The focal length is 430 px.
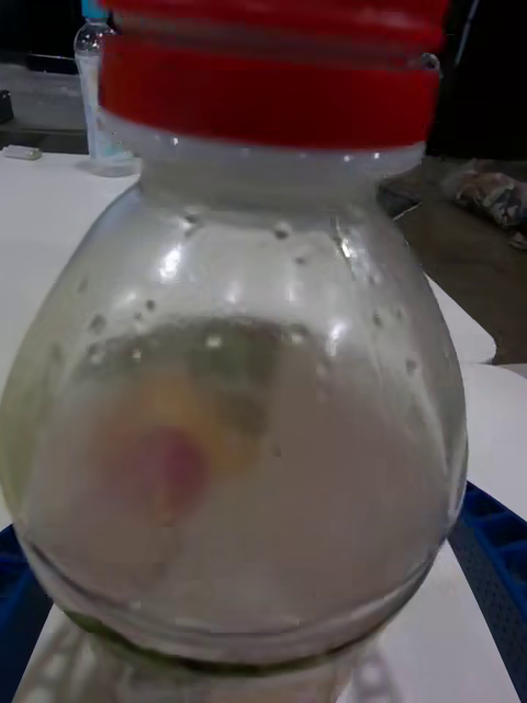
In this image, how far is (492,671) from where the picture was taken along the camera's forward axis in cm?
16.9

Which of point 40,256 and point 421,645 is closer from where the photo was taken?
point 421,645

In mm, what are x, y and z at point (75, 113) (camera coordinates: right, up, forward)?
(-1731, 2272, 4017)

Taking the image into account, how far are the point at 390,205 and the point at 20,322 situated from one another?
1.596 feet

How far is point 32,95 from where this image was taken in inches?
179.28

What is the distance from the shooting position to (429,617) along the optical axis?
18.3 cm

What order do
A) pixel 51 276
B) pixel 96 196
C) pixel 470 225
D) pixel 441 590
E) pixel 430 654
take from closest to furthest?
pixel 430 654
pixel 441 590
pixel 51 276
pixel 96 196
pixel 470 225

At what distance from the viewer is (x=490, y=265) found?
7.858 ft

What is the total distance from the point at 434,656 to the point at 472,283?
2.310 meters

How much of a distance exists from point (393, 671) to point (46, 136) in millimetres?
3982

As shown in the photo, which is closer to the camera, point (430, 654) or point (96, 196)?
point (430, 654)

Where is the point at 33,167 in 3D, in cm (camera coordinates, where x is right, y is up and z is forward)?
(-33.0, 27.4, 62.4)

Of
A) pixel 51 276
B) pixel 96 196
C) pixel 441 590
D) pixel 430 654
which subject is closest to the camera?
pixel 430 654

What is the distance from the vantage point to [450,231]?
9.219 ft

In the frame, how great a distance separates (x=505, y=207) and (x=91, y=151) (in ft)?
9.506

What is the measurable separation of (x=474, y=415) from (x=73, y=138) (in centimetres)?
380.7

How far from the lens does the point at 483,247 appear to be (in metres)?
2.608

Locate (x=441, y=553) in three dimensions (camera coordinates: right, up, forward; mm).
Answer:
(89, -96, 207)

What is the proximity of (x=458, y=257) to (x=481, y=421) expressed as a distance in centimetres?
245.9

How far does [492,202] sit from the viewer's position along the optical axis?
2852 mm

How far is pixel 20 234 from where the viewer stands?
447mm

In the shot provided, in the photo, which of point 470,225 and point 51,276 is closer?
point 51,276

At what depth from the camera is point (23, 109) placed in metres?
3.987
